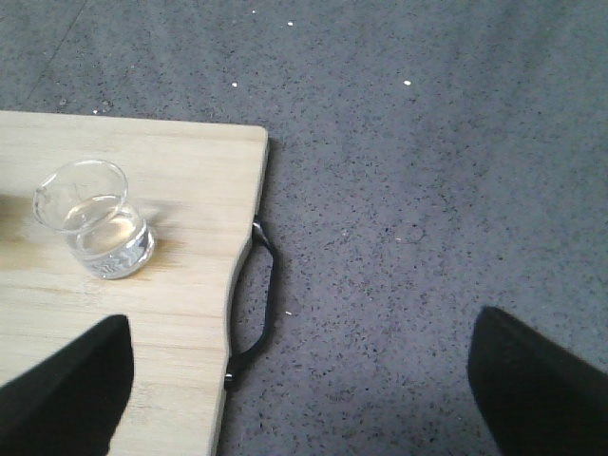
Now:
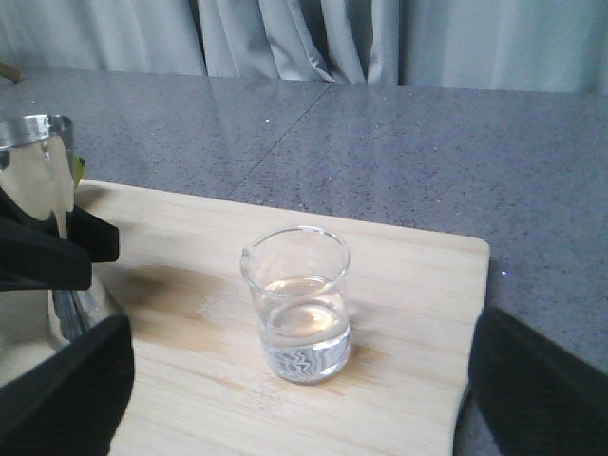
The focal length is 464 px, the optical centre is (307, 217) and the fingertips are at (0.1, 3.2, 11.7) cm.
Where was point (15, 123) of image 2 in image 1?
out of view
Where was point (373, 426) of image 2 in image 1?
[173, 298]
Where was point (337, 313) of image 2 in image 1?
[134, 220]
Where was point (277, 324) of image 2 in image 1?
[84, 246]
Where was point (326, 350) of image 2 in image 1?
[131, 251]
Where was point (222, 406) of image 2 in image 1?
[53, 308]
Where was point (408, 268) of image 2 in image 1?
[200, 163]
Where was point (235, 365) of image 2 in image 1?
[59, 275]
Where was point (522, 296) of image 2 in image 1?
[294, 171]
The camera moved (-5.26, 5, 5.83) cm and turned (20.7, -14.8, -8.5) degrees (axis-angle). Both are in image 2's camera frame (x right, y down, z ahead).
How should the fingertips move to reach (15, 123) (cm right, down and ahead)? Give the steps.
Match in image 1: out of view, so can't triangulate
Depth ≈ 22.3 cm
Right of the camera = (x - centre x) * depth / focal length = (15 - 307) * 22.3 / 464 = -14.0 cm
Down from the camera = (y - centre y) * depth / focal length = (123 - 217) * 22.3 / 464 = -4.5 cm
Offset = (right, down, depth) - fingertips = (-14.0, -4.5, 22.3) - (0.1, 3.2, 11.7) = (-14.1, -7.7, 10.6) cm
Between the fingers? no
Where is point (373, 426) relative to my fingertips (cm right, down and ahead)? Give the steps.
Match in image 1: (173, 298)
Lens distortion: small
Corrected for the turn = (173, 298) rotated by (-20.7, 14.8, 8.5) degrees = (264, 468)
Disparity in x = 264 - 373 = -109 px
Pixels from centre = 264 - 307 = -43 px
Depth = (focal length * move right - pixels from centre * move ahead) / disparity = (464 * (-5.26) - (-43) * 5.83) / (-109) = (-2440.64 - (-250.69)) / (-109) = -2189.95 / (-109) = 20.1 cm
Right of the camera ≈ 2.8 cm
Down from the camera ≈ 8.9 cm
Offset = (right, down, depth) - fingertips = (2.8, 8.9, 20.1) - (0.1, 3.2, 11.7) = (2.7, 5.7, 8.4) cm
Between the fingers? no
